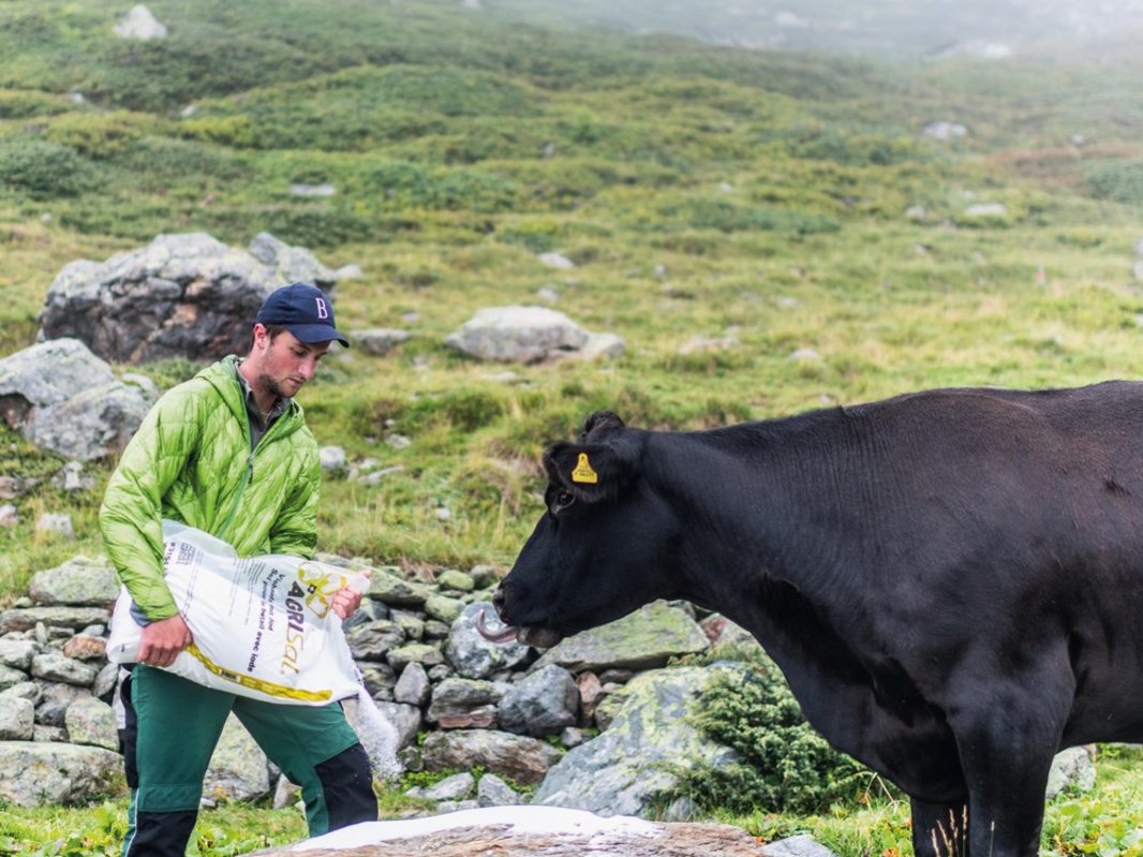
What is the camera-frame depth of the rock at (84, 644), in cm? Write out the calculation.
Edge pixels: (63, 645), (105, 654)
Physical size parallel to the image plane ≈ 35.3 cm
Size in pixels = √((105 − 63)² + (654 − 645)²) = 43 px
Focal length ≈ 1290 px
Depth = focal length × physical size / size in pixels = 1290 × 35.3 / 43 = 1059.0 cm
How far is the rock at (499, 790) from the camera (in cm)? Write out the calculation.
Edge pixels: (476, 795), (521, 795)
Physical size parallel to the image plane ≈ 34.0 cm
Size in pixels = 521 − 476 = 45 px
Depth = focal length × physical size / size in pixels = 1290 × 34.0 / 45 = 974.7 cm
